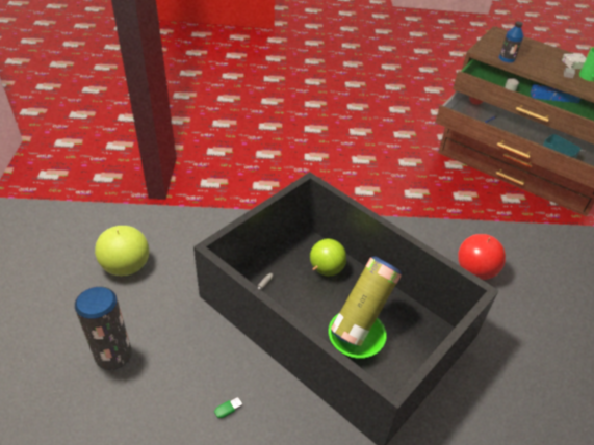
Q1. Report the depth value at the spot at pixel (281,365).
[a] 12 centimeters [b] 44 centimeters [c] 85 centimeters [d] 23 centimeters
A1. c

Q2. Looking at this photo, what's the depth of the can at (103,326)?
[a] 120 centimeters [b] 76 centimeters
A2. b

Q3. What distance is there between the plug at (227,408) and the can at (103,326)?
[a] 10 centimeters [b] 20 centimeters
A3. b

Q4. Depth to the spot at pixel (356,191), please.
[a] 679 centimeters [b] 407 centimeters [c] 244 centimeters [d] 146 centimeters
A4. c

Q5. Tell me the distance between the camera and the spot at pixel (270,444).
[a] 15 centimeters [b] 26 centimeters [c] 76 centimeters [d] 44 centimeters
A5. c

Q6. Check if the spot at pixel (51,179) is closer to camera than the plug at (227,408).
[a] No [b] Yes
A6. a

